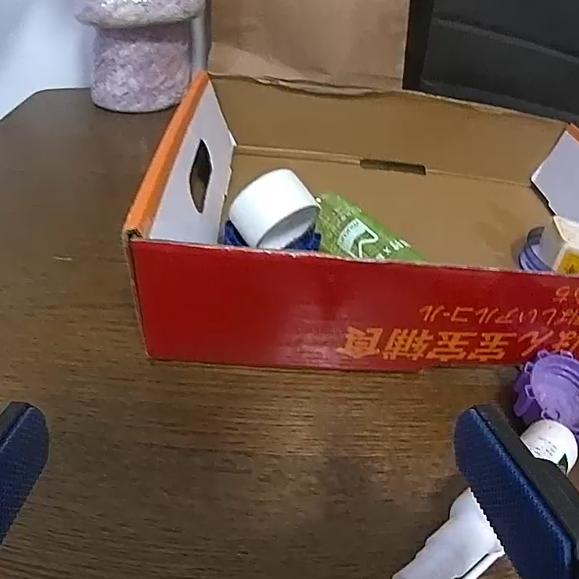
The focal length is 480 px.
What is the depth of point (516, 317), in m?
0.191
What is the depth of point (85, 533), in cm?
15.1
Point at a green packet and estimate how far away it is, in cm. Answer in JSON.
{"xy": [362, 237], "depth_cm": 25.5}
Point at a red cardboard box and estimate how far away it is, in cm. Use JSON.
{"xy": [331, 316], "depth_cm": 19.3}
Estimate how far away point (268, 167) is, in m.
0.373
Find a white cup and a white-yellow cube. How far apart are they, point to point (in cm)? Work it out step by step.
White cup: at (271, 207), depth: about 24.1 cm
White-yellow cube: at (577, 246), depth: about 25.4 cm
Difference in the image plane: about 19.6 cm
Depth difference = 25.4 - 24.1 = 1.3 cm
Total distance = sqrt(difference in the image plane^2 + depth difference^2) = sqrt(19.6^2 + 1.3^2) = 19.6 cm
